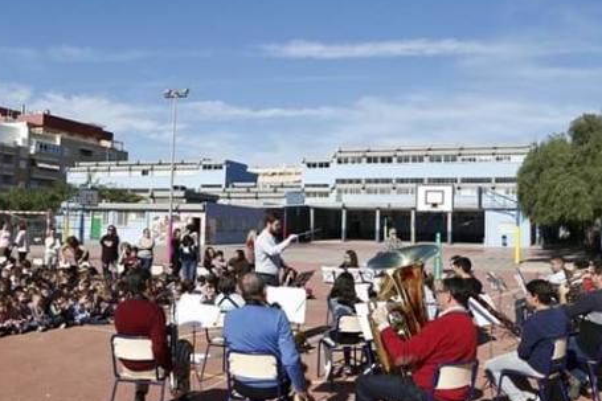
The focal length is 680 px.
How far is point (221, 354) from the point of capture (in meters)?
10.0

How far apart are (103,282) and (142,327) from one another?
8.41 meters

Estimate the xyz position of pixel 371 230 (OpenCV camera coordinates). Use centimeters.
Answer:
(773, 337, 7513)

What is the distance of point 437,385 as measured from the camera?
526cm

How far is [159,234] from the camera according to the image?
112 feet

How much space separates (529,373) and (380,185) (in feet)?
215

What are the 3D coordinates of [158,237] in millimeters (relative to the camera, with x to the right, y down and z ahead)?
(-7230, 1871, 34066)

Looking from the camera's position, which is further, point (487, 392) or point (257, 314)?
point (487, 392)

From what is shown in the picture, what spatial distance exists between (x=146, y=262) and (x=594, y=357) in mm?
13089

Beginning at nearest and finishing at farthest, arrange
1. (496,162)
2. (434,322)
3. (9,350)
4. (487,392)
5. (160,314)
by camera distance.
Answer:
(434,322) < (160,314) < (487,392) < (9,350) < (496,162)

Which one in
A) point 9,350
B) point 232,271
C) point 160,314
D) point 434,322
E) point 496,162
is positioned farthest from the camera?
point 496,162

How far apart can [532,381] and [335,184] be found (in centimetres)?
6660

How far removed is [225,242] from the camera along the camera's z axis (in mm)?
51489

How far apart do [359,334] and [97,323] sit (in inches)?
259

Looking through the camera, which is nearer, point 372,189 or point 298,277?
point 298,277

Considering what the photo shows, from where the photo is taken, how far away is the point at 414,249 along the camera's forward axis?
1442cm

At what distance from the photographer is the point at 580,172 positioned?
36809mm

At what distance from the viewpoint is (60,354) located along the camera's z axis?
9754 mm

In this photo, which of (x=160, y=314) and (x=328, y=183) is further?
(x=328, y=183)

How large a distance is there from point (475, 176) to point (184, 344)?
65.6m

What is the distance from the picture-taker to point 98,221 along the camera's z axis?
151 feet

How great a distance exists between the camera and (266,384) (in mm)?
5646

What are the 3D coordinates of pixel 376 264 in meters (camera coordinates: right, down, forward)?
(1.26, 1.07, 11.40)
